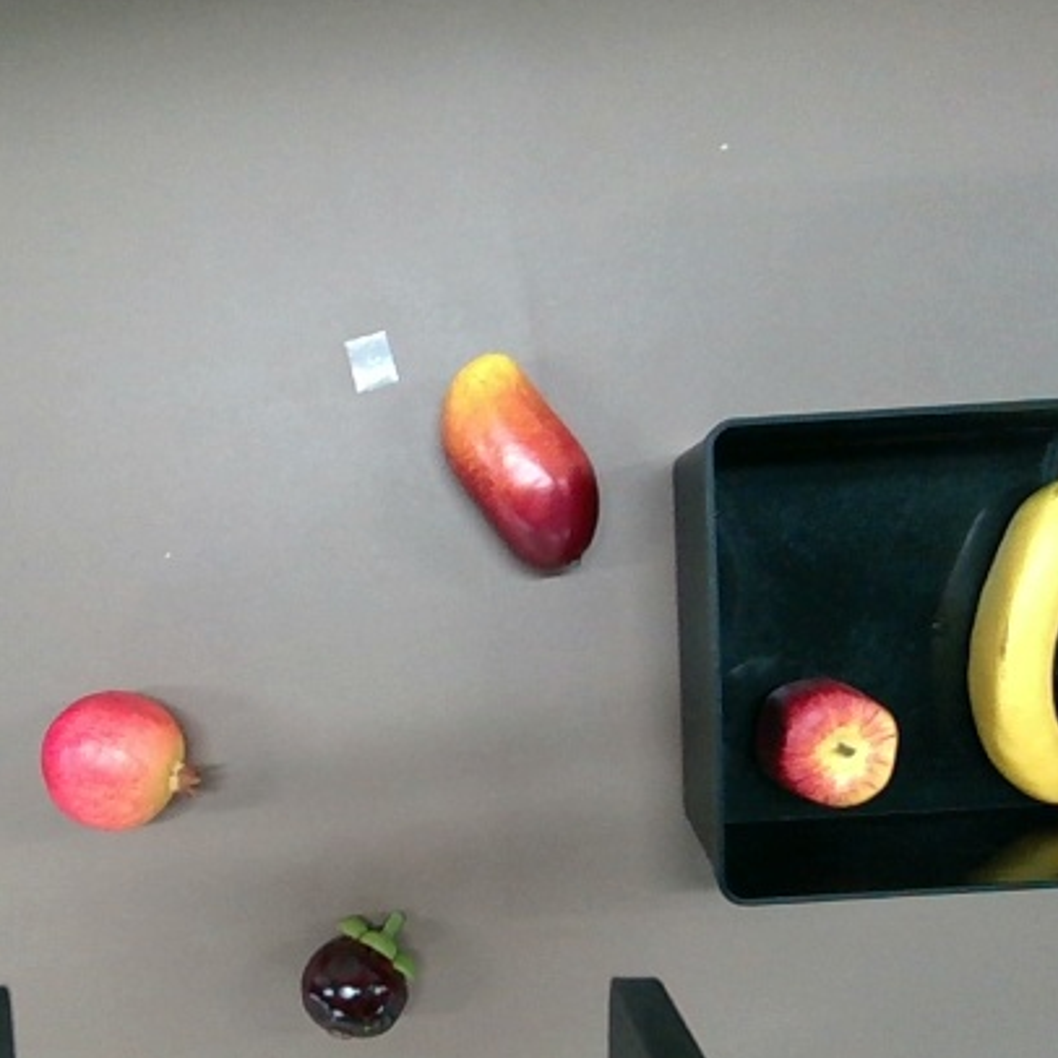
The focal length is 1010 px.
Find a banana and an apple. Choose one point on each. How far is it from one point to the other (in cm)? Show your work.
Banana: pixel (1030, 579), depth ≈ 54.6 cm
Apple: pixel (827, 741), depth ≈ 53.1 cm
Difference in the image plane ≈ 14.7 cm
Depth difference = 54.6 − 53.1 = 1.5 cm
Straight-line distance = √(difference in the image plane² + depth difference²) = √(14.7² + 1.5²) = 14.8 cm
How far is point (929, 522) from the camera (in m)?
0.581
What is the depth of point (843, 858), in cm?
54.7
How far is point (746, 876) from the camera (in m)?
0.530
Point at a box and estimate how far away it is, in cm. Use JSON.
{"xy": [837, 535], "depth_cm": 58.3}
